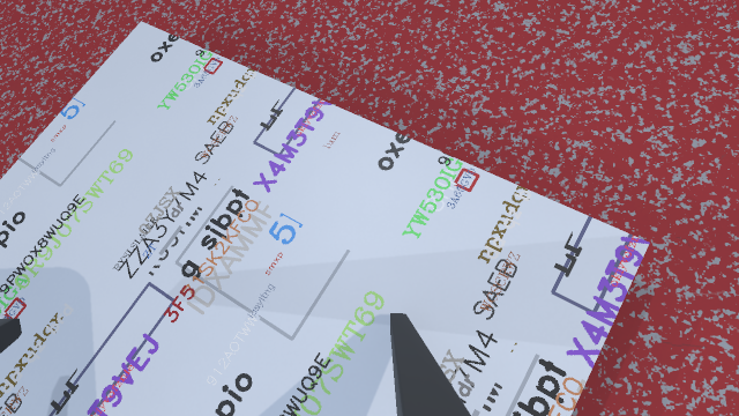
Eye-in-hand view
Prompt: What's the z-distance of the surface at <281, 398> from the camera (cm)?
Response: 12.0

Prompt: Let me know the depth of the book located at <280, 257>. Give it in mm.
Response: 135

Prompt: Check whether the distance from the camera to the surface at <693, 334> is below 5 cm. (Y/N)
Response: N

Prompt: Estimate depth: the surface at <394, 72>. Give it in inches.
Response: 6.7

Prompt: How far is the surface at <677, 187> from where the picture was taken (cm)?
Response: 13.8

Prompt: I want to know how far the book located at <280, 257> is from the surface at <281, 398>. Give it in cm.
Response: 3.5

